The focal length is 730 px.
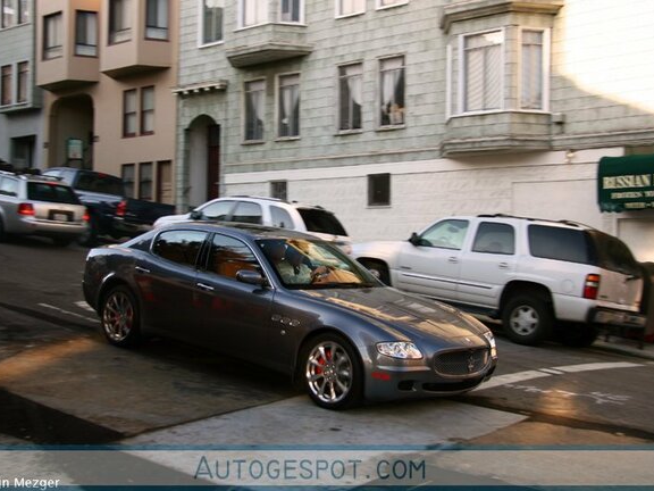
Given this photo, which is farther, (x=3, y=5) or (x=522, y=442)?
(x=3, y=5)

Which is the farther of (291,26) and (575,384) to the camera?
(291,26)

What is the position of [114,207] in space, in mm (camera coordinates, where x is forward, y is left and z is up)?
(19028, 5537, 989)

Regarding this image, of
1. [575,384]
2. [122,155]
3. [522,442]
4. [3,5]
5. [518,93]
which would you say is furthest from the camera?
[3,5]

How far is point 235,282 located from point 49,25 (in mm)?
27980

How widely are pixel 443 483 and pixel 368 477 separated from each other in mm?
481

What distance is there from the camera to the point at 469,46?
60.3 ft

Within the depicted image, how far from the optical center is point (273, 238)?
24.3 ft

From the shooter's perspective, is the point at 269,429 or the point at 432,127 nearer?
the point at 269,429

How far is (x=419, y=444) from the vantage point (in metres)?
5.42

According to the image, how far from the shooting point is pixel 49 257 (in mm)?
15813

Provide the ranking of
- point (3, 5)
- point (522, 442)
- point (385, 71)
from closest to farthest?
point (522, 442) < point (385, 71) < point (3, 5)

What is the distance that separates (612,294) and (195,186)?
18404 millimetres

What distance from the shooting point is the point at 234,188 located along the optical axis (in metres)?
24.5

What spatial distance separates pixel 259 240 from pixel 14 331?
355 cm

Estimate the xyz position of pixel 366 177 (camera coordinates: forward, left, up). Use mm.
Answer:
(20883, -1121, 1934)

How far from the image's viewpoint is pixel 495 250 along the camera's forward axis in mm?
11402

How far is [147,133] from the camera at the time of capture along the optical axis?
27.7 metres

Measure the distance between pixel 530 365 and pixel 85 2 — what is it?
2666 cm

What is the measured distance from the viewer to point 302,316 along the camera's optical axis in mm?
6428

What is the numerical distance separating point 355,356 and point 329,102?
54.6 ft

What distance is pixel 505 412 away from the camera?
21.5ft

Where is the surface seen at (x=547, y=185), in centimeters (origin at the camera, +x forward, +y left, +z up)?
(1730, -525, 142)
